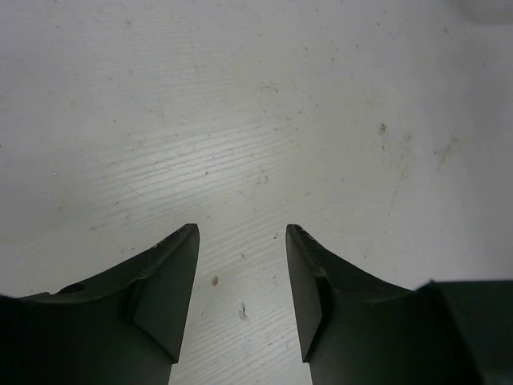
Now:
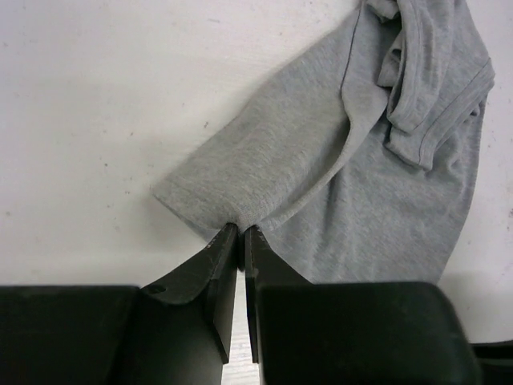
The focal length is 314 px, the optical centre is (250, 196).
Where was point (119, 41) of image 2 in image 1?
out of view
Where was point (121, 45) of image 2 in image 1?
out of view
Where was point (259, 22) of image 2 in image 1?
out of view
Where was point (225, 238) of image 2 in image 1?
on the gripper
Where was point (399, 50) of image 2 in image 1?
out of view
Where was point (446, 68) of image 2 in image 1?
out of view
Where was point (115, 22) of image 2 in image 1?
out of view
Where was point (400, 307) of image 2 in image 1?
on the gripper
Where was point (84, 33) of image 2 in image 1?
out of view
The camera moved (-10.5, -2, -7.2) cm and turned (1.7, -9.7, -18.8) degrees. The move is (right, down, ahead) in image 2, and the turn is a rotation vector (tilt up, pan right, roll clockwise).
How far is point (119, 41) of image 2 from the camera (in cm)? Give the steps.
Match in image 1: out of view, so can't triangulate
Depth ~ 23.0 cm
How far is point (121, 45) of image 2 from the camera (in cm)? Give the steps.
Match in image 1: out of view, so can't triangulate
Depth ~ 23.0 cm
